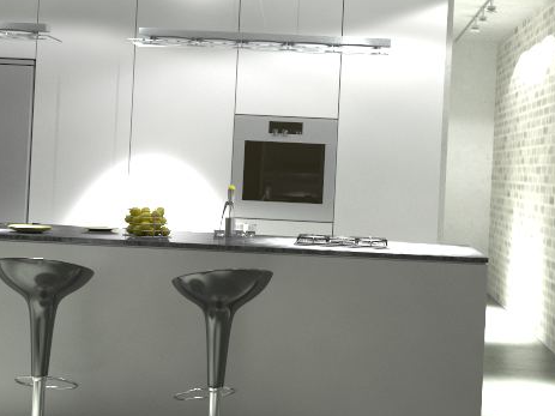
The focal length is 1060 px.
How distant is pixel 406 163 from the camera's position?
7117 millimetres

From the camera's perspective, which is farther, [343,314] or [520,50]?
[520,50]

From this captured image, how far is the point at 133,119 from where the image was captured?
723cm

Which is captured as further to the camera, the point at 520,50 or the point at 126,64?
the point at 520,50

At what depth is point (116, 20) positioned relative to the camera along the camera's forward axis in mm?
7215

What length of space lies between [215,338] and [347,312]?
780 millimetres

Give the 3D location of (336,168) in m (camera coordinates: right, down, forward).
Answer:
(0.40, -0.27, 7.15)

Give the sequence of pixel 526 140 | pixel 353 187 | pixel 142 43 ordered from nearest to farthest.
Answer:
pixel 142 43
pixel 353 187
pixel 526 140

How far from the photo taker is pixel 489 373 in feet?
24.5

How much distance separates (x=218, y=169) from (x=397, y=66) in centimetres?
139

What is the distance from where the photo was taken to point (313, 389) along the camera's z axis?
209 inches

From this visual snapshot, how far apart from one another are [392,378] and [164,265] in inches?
49.5

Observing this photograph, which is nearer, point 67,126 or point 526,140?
point 67,126

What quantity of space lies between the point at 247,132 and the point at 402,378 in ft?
8.13

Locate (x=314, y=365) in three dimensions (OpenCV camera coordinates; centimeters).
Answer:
(19, 78, 530)

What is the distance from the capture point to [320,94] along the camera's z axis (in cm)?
714

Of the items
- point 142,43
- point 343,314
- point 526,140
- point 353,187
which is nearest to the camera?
point 343,314

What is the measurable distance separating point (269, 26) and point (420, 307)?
267 centimetres

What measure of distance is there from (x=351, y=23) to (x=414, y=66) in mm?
511

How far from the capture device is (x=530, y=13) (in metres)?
10.3

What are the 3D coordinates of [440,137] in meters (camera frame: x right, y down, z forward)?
(1.10, -0.48, 7.10)

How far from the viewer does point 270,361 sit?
17.4 ft

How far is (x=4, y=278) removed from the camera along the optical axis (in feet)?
15.8
